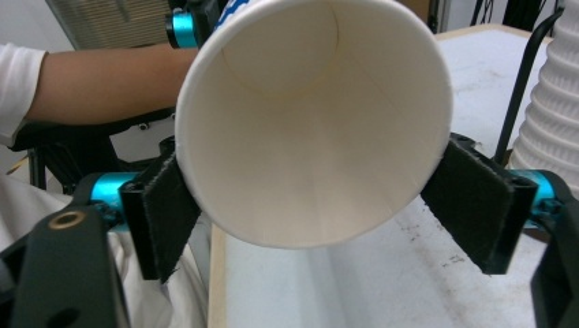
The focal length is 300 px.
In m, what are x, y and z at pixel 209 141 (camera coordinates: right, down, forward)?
(-0.025, -0.007, 0.095)

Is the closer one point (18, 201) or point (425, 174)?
point (425, 174)

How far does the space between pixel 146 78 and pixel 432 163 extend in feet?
1.075

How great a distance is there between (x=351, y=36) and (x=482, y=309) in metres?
0.176

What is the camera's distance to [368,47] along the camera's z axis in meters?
0.102

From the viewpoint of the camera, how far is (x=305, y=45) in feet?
0.421

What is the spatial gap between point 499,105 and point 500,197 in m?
0.342

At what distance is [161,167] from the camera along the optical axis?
0.081m

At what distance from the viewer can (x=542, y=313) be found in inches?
2.53

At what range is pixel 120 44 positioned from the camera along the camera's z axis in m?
2.208

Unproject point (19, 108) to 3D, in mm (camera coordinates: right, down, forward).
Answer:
(-284, -58, 311)

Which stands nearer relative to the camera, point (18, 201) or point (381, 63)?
point (381, 63)

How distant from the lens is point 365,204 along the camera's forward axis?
4.17 inches

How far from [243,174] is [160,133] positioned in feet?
5.988

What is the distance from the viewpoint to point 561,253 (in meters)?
0.061

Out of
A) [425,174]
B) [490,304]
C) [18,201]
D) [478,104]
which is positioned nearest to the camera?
[425,174]

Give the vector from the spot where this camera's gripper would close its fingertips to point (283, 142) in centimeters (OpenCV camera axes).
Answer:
(-1.2, -1.6, 2.1)

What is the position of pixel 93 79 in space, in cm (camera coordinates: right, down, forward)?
(-21.5, -9.1, 32.3)

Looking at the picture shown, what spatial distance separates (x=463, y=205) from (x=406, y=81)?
0.134ft

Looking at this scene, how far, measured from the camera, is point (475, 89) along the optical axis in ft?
1.255

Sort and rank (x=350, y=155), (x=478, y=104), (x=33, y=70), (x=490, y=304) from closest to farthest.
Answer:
(x=350, y=155)
(x=490, y=304)
(x=33, y=70)
(x=478, y=104)

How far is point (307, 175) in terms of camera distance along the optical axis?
0.400 feet

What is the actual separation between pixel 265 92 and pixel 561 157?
18.6cm

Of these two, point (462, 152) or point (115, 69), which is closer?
point (462, 152)

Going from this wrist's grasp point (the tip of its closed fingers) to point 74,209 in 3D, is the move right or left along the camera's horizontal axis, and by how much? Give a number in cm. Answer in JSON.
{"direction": "left", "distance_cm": 5.8}

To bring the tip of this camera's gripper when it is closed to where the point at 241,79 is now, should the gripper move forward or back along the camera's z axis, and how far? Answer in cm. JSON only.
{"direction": "forward", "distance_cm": 2.4}

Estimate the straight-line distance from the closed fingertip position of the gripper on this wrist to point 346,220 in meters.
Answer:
0.019
